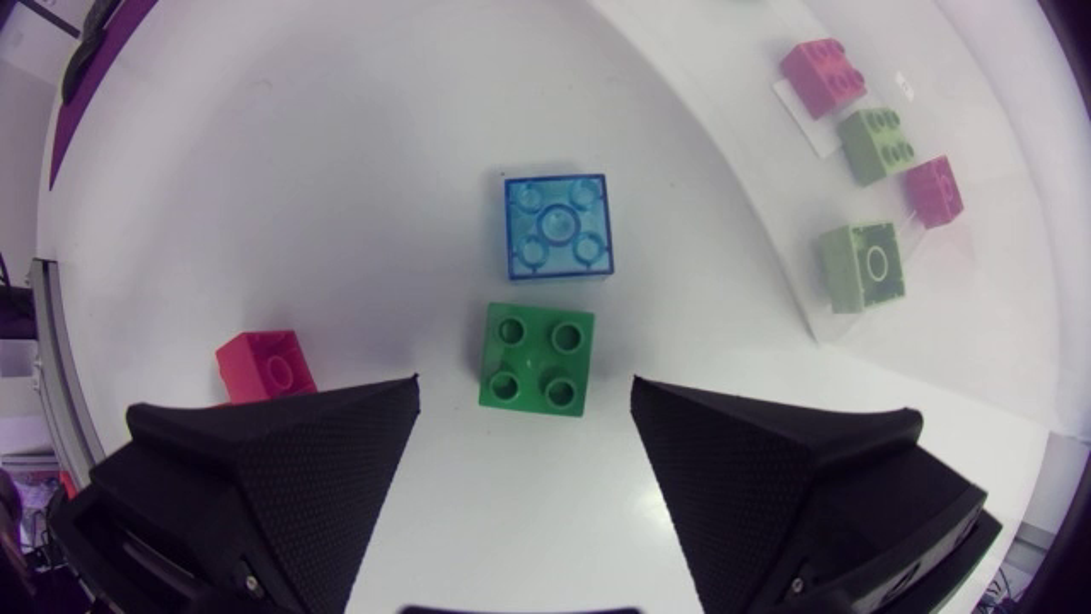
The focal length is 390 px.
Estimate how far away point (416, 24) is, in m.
0.142
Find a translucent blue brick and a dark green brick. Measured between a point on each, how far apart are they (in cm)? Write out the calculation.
Translucent blue brick: pixel (556, 224), depth: about 11.5 cm
Dark green brick: pixel (539, 359), depth: about 11.1 cm
Difference across the image: about 4.0 cm
Depth difference = 11.5 - 11.1 = 0.4 cm
Straight-line distance = sqrt(difference across the image^2 + depth difference^2) = sqrt(4.0^2 + 0.4^2) = 4.0 cm
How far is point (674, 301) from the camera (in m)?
0.130
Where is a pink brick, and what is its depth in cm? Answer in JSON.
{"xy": [824, 75], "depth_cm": 11.1}
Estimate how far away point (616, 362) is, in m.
0.129
